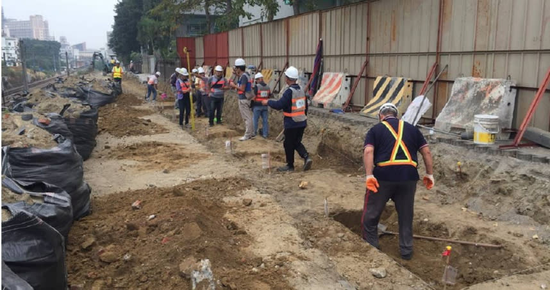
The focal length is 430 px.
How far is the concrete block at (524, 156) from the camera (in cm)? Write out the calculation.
Edges: (516, 154), (532, 158)
Actual size ≈ 21.6 cm
Size in the image = √((532 − 516)² + (158 − 154)²) = 16 px
Depth = focal length × actual size / size in the image = 430 × 21.6 / 16 = 580.5 cm
